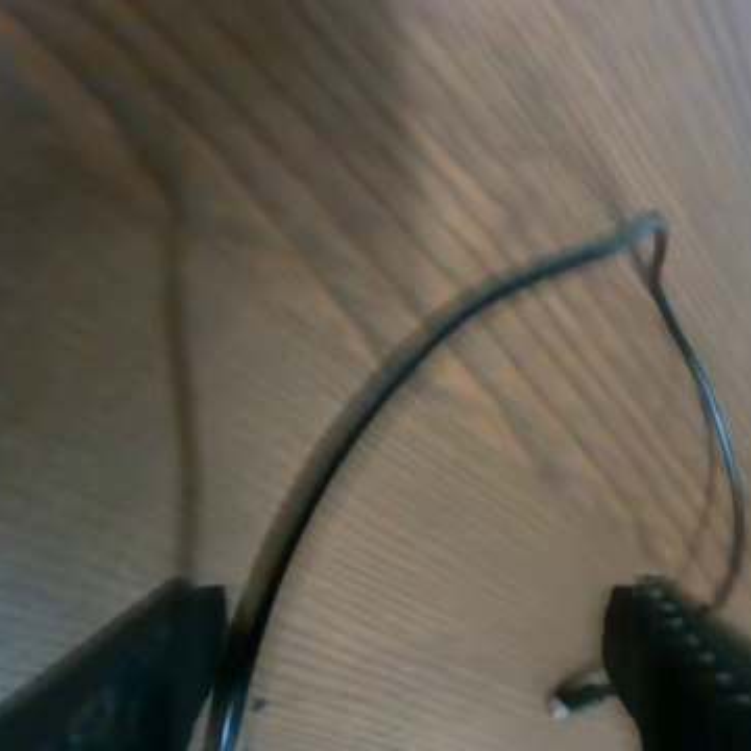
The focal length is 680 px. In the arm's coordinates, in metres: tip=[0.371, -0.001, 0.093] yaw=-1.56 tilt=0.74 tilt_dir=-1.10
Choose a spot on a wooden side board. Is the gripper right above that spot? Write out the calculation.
Wooden side board: at (119, 211)
Going straight down, the gripper lands at: (163, 456)
Error right in the image ≈ -0.008 m
Error up in the image ≈ 0.062 m
Image right, in the arm's axes = (cos(yaw), sin(yaw)) = (cos(-1.56), sin(-1.56)) = (0.011, -1.000)
Image up, in the arm's axes = (-sin(yaw), cos(yaw)) = (1.000, 0.011)
Move = error right * image right + error up * image up = -0.008 * (0.011, -1.000) + 0.062 * (1.000, 0.011) = (0.062, 0.009) m
New position = tip + move = (0.371, -0.001) + (0.062, 0.009) = (0.433, 0.008) m
Length of the move = sqrt(0.062^2 + 0.009^2) = 0.063 m
Lined up (within 0.02 m)? 0.063 >= 0.02, so no
